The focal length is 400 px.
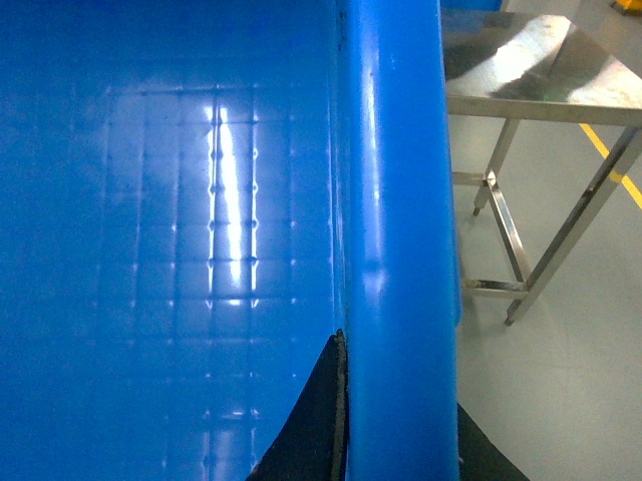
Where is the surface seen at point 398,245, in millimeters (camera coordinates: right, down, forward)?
(12, -1, 66)

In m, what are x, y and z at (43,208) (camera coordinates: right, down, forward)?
(-0.166, -0.023, 0.233)

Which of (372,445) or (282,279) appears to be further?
(282,279)

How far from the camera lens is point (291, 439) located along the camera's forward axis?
0.063 meters

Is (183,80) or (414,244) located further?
(183,80)

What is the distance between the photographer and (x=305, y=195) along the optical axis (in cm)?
23.1

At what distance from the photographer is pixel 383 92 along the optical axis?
0.070 meters

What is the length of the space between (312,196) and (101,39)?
0.164 m

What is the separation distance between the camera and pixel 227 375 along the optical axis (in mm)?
213

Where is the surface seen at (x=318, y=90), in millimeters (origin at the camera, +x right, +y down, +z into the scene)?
(-6, -93, 235)

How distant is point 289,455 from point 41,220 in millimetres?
239

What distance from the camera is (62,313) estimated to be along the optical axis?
8.68 inches

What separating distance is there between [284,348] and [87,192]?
0.474 feet

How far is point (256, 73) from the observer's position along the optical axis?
0.235m

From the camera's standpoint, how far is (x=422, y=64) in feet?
0.233

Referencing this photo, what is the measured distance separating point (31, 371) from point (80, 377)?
2.7 cm

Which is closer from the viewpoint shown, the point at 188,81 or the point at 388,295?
the point at 388,295

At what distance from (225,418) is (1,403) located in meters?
0.113

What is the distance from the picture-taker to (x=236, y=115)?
0.226 meters

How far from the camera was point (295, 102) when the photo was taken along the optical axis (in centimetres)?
22.8

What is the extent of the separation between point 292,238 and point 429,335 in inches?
6.32
